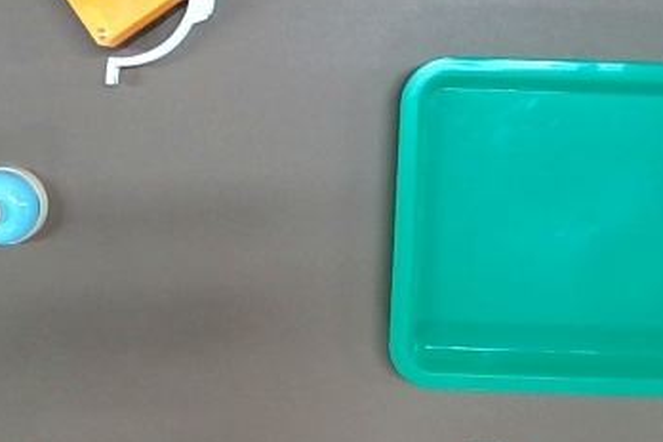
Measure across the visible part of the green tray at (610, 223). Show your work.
True span ≈ 26.4 cm
Edges: (607, 393), (618, 64)
Apparent span = √((618 - 607)² + (393 - 64)²) = 329 px
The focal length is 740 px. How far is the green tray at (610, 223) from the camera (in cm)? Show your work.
Depth = focal length × true span / apparent span = 740 × 26.4 / 329 = 59.4 cm
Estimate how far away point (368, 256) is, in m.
0.61
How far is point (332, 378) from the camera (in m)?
0.62
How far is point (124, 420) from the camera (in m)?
0.64
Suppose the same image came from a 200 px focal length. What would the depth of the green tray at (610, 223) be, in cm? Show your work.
Depth = focal length × true span / apparent span = 200 × 26.4 / 329 = 16.0 cm
